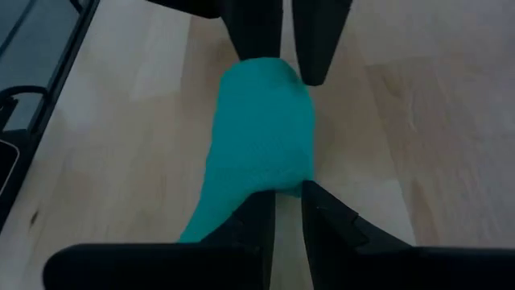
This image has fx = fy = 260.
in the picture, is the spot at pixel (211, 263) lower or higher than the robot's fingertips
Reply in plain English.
The spot at pixel (211, 263) is lower in the picture.
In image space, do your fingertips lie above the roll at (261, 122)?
No.
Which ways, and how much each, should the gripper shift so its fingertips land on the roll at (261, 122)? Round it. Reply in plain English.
Approximately 0 inches left, 1 inch up and 0 inches forward.
